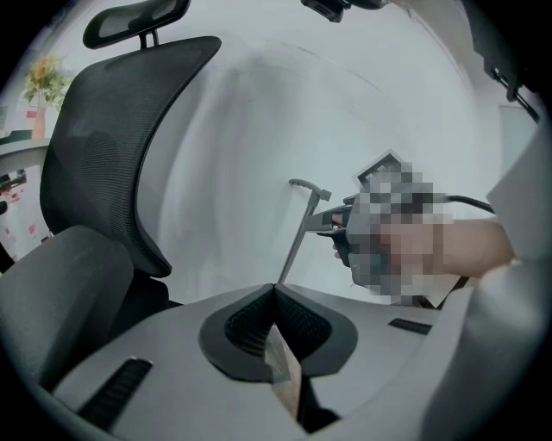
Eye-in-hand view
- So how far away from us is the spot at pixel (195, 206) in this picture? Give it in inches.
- 12 inches, roughly.
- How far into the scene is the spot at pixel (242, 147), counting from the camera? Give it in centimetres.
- 28 centimetres.
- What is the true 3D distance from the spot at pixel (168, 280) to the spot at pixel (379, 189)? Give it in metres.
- Looks like 0.65 metres.
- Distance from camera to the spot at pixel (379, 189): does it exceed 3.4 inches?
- Yes
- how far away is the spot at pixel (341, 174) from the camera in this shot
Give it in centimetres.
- 33 centimetres or so.
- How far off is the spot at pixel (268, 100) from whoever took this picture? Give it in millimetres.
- The spot at pixel (268, 100) sits about 238 millimetres away.
